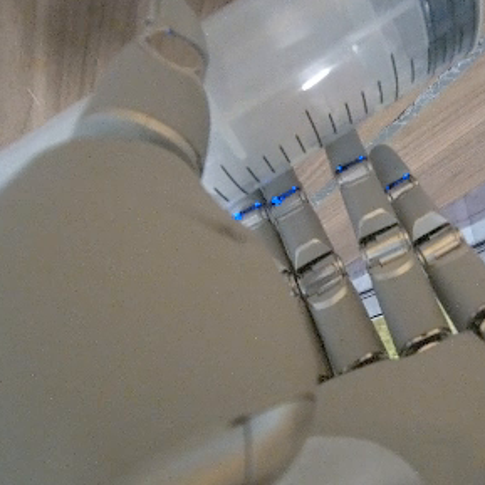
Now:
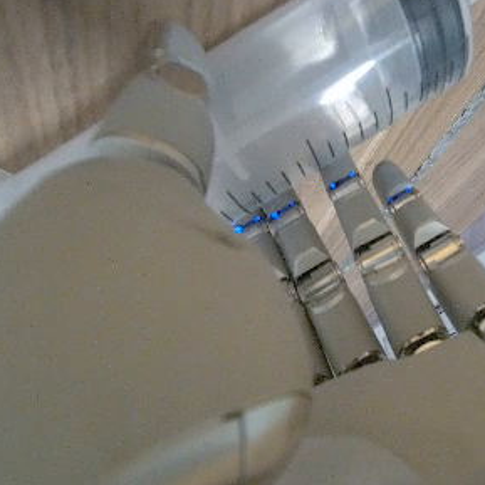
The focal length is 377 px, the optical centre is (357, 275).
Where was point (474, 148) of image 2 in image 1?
[455, 114]
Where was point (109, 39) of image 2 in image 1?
out of view
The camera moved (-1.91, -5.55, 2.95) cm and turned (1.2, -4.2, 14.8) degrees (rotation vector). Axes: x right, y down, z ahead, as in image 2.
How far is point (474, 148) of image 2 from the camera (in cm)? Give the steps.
In image 1: (455, 114)
Lens distortion: small, but non-square pixels can throw off triangulation
Depth by eye ≈ 32.4 cm
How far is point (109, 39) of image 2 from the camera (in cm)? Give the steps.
In image 1: out of view, so can't triangulate
Depth by eye ≈ 11.1 cm
